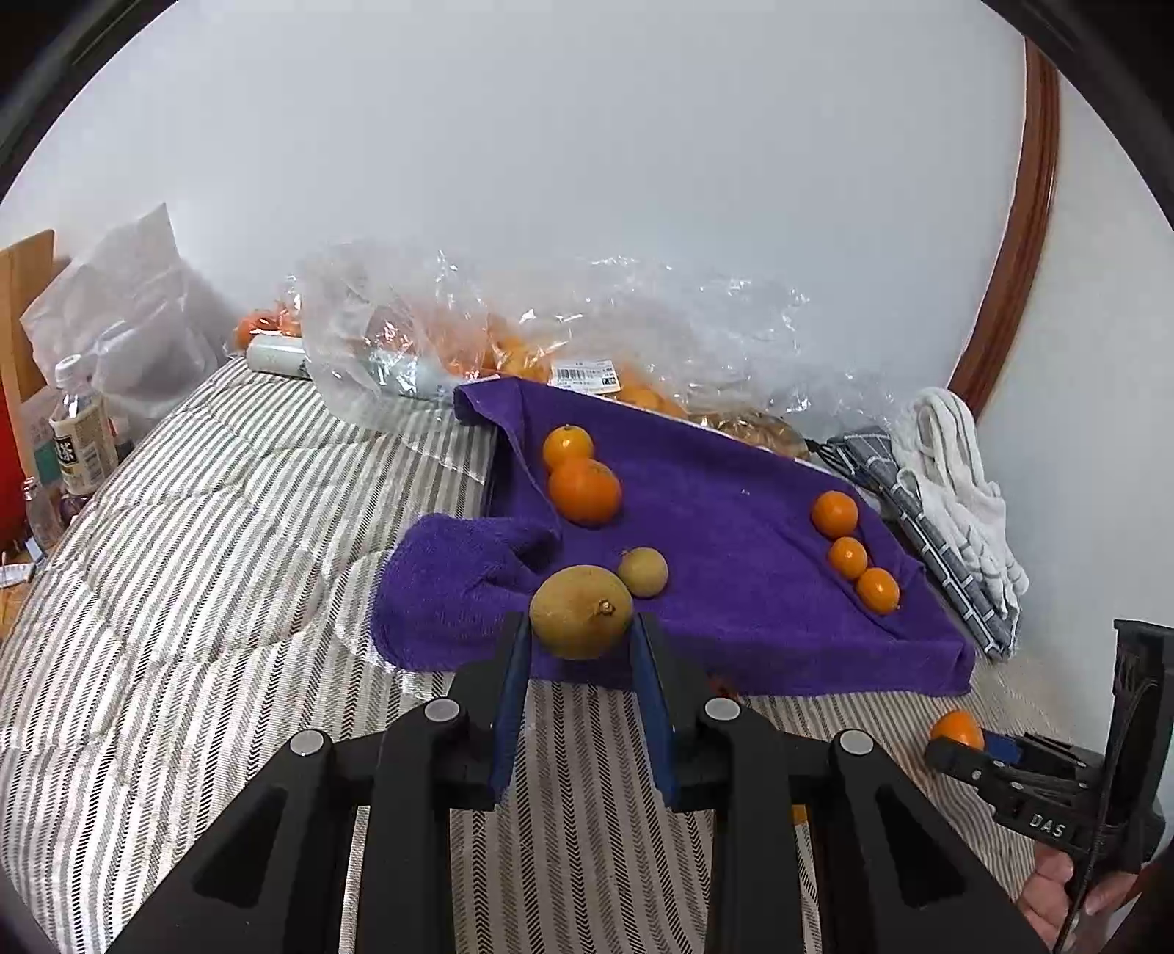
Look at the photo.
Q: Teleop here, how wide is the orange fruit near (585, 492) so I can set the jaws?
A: The width across the orange fruit near (585, 492) works out to 4.1 cm.
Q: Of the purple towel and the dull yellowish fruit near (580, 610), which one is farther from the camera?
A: Of the dull yellowish fruit near (580, 610) and the purple towel, the one farther from the camera is the purple towel.
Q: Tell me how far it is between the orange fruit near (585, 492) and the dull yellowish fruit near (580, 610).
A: distance from the orange fruit near (585, 492) to the dull yellowish fruit near (580, 610) is roughly 13.1 cm
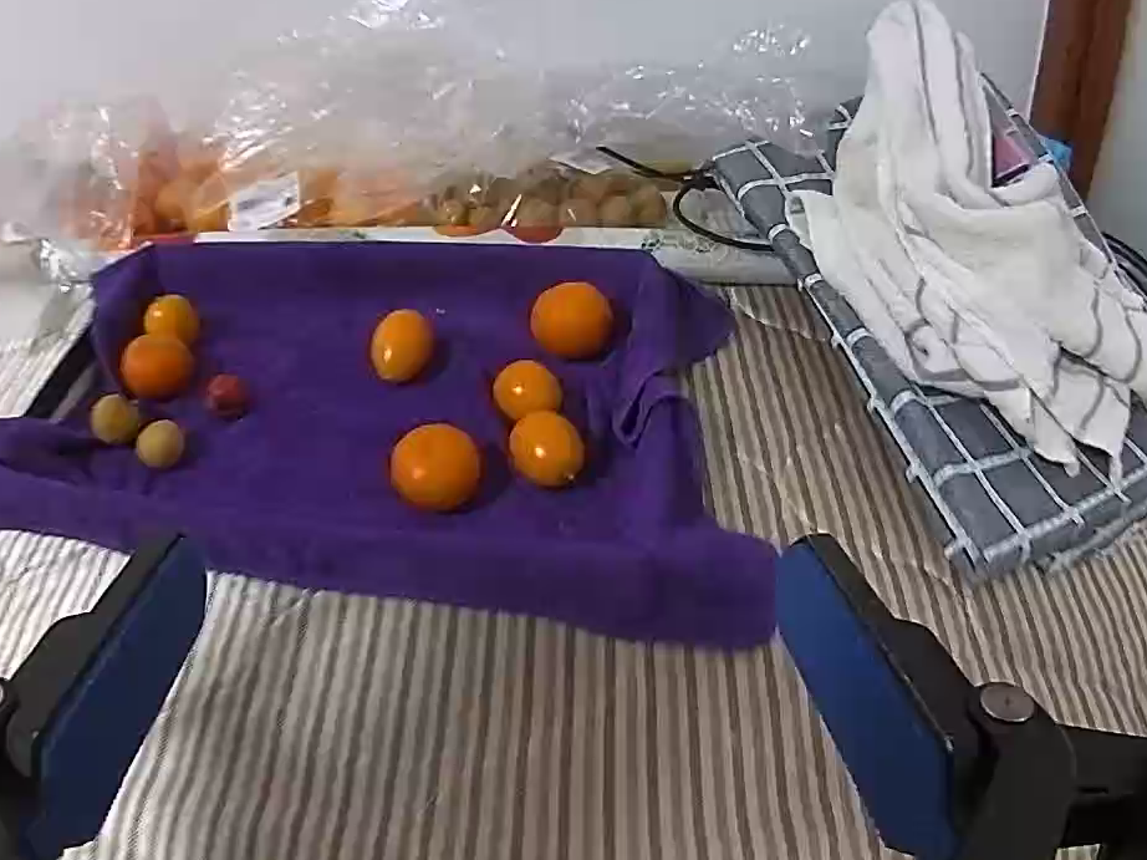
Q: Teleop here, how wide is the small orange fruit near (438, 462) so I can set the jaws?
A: The width across the small orange fruit near (438, 462) works out to 4.0 cm.
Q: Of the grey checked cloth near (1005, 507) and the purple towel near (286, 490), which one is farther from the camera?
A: Of the purple towel near (286, 490) and the grey checked cloth near (1005, 507), the one farther from the camera is the purple towel.
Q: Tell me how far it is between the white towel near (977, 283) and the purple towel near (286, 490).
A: distance from the white towel near (977, 283) to the purple towel near (286, 490) is roughly 34.6 cm
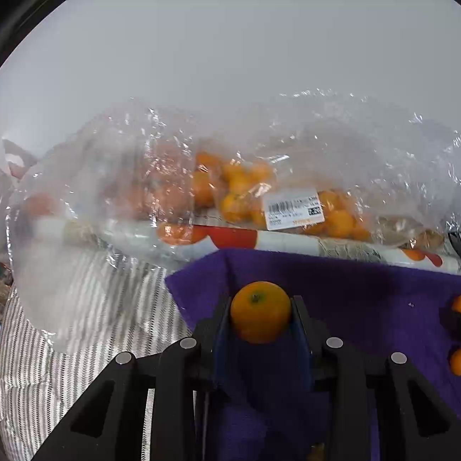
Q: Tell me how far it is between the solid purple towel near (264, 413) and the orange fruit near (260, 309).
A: distance from the solid purple towel near (264, 413) to the orange fruit near (260, 309) is roughly 8.4 cm
